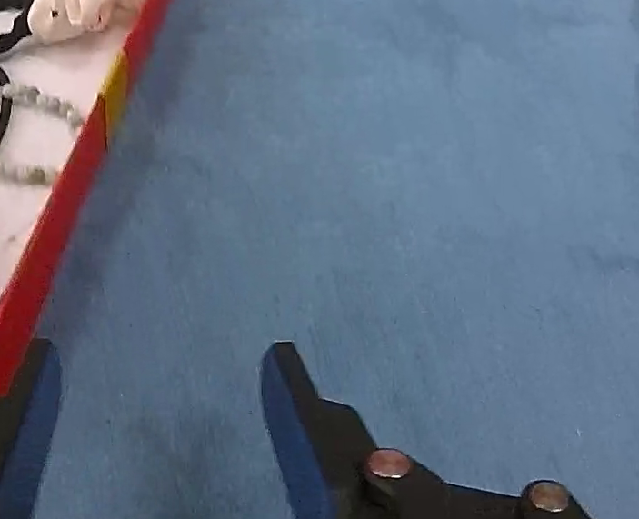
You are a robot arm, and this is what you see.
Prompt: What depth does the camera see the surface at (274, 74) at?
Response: It's about 23.5 cm away.

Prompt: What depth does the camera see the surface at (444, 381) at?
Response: It's about 17.5 cm away.

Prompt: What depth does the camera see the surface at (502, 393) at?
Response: It's about 17.6 cm away.

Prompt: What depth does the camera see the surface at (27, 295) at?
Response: It's about 15.2 cm away.

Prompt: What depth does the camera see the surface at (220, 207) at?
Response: It's about 19.6 cm away.

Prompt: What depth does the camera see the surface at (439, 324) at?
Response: It's about 18.5 cm away.

